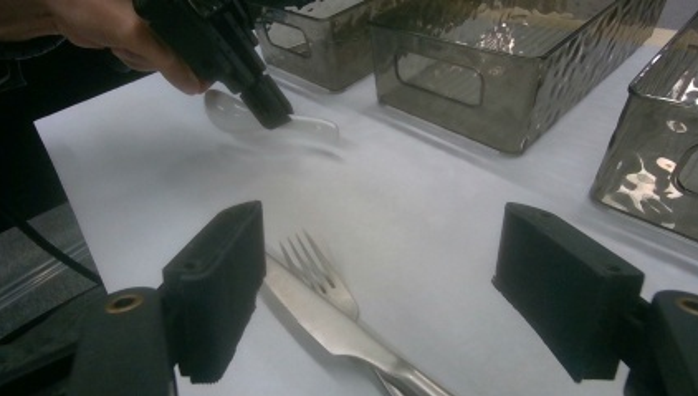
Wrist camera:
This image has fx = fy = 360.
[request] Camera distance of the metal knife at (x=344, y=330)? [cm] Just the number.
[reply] 18.2
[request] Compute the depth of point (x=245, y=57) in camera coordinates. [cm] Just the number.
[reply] 29.0
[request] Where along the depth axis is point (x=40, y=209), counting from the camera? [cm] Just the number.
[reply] 129.7
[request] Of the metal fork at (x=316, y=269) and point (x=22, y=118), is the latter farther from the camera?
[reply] yes
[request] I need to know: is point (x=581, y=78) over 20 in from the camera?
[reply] no
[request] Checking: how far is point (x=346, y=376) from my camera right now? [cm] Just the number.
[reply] 17.8
